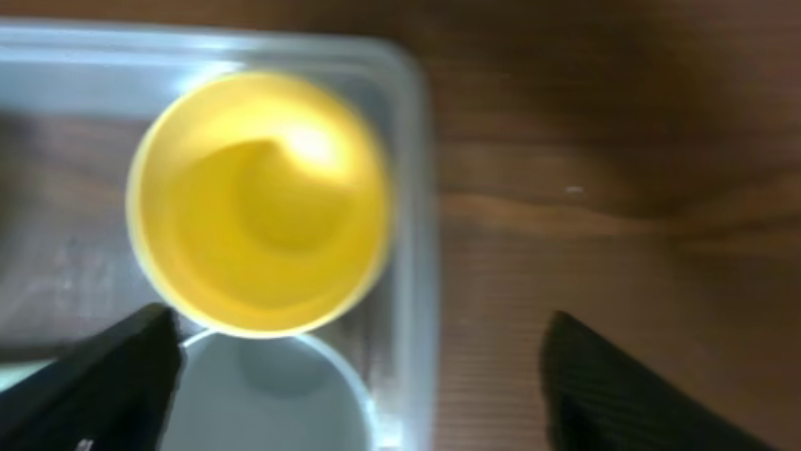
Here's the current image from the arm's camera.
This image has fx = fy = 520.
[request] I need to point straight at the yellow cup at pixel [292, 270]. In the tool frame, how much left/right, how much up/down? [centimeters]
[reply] 2.0 to the left, 3.2 down
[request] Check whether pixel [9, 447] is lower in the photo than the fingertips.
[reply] yes
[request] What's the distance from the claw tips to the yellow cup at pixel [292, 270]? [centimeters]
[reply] 7.8
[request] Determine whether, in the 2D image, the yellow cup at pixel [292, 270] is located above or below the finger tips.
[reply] above
